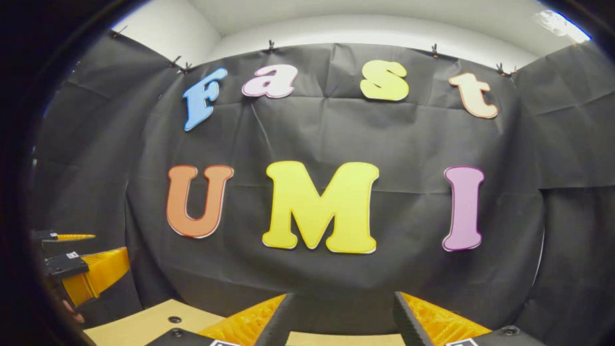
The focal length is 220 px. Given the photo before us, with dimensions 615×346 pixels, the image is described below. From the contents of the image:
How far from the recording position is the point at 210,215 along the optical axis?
683mm

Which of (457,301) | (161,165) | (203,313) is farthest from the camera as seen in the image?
(161,165)

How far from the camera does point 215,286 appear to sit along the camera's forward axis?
60.6 centimetres

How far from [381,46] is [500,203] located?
922 mm

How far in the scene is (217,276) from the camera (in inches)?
24.20

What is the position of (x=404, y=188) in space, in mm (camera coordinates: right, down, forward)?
(293, 49, 599)

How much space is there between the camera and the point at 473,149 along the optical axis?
1.888 ft

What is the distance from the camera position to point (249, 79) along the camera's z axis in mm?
857

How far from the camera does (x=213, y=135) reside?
77.9 centimetres

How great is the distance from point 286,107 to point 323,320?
857 millimetres

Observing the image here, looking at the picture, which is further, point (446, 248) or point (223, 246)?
point (223, 246)

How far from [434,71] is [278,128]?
0.741m

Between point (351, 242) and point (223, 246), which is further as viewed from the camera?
point (223, 246)

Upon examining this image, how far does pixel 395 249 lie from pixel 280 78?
862 millimetres

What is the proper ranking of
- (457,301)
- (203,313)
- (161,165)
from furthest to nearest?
(161,165)
(203,313)
(457,301)

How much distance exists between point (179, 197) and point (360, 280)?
733mm

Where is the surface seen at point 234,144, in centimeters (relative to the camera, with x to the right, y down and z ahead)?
(-27.5, -12.6, 75.9)

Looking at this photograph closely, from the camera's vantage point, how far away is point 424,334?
60 millimetres

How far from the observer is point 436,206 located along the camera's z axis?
0.556 meters

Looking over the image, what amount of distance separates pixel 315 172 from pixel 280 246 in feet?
0.939

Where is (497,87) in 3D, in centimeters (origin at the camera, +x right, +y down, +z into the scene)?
(83.9, -51.8, 61.5)

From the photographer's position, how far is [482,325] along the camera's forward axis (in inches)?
14.80
